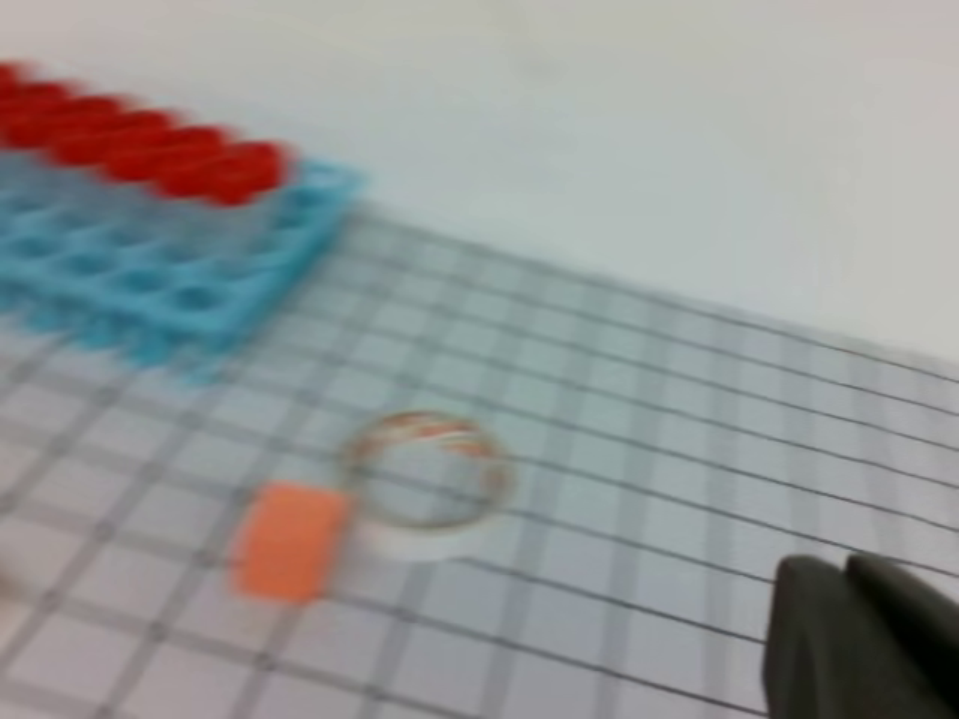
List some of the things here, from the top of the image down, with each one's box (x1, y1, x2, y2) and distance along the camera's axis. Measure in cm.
blue test tube rack: [0, 163, 363, 382]; 47.7 cm
orange block: [234, 482, 351, 604]; 38.6 cm

